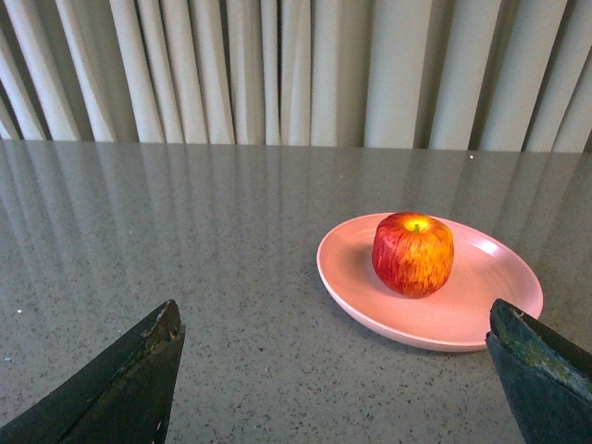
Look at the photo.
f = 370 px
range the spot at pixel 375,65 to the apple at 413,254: 0.48 metres
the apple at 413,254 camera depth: 0.30 metres
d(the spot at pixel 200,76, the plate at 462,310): 0.59 metres
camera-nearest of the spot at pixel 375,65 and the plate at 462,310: The plate at 462,310
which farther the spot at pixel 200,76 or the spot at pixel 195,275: The spot at pixel 200,76
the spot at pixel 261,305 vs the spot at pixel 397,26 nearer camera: The spot at pixel 261,305
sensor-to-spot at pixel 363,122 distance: 0.73 metres
